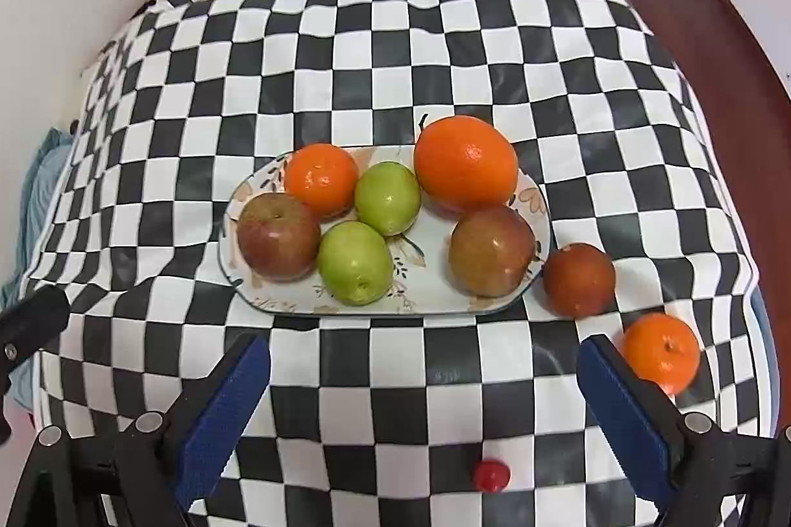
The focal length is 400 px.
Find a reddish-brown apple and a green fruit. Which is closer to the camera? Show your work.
Reddish-brown apple: pixel (490, 250), depth ≈ 26.3 cm
Green fruit: pixel (387, 198), depth ≈ 29.7 cm
Depths: 26.3 < 29.7
Answer: reddish-brown apple
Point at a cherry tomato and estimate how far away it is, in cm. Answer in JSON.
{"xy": [490, 475], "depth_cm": 23.5}
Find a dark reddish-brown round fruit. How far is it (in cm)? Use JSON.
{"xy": [579, 280], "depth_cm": 25.9}
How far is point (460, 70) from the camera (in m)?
0.374
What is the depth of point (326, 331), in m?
0.285
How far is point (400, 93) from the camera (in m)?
0.370
